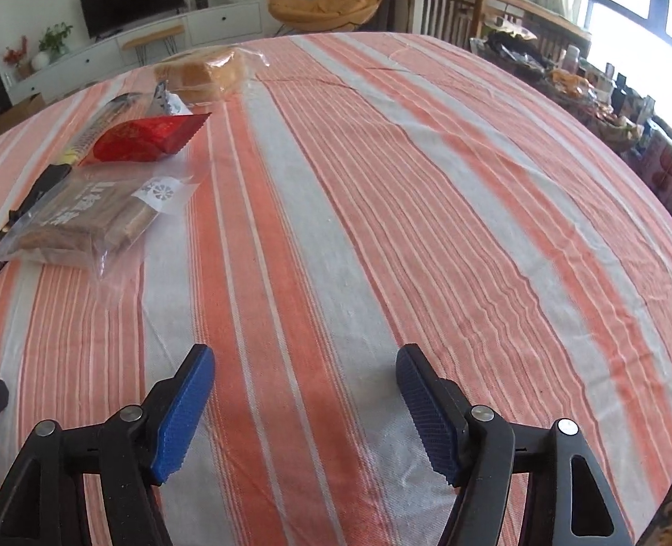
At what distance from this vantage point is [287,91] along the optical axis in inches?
10.81

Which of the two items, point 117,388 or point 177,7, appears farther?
point 177,7

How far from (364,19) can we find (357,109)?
1789 mm

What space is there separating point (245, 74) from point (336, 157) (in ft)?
0.549

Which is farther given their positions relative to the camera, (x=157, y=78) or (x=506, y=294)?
(x=157, y=78)

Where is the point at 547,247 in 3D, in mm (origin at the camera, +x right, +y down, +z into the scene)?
(133, -15, 167)

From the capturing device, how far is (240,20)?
1878 mm

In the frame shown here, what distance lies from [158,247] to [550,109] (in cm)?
47.8

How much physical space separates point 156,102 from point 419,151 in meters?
0.202

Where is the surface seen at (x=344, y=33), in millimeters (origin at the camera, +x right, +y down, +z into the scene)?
(29, -434, 461)

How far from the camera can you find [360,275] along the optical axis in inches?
5.86

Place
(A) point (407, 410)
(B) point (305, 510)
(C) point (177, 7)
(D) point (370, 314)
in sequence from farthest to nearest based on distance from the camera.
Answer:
(C) point (177, 7) → (D) point (370, 314) → (A) point (407, 410) → (B) point (305, 510)

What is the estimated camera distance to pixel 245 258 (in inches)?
5.97

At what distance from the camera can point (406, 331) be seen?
0.133 m

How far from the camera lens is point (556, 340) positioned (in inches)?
5.15

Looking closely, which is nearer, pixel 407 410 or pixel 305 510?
pixel 305 510

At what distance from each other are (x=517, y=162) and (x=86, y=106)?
20.33 inches

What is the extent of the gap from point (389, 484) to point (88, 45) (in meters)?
3.194

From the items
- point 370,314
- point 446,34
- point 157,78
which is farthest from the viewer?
point 446,34

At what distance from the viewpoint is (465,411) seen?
0.078 m

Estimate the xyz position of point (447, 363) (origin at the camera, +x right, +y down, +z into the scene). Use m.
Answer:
(0.046, 0.037, 0.123)

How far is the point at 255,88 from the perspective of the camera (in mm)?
281

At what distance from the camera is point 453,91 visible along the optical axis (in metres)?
0.304
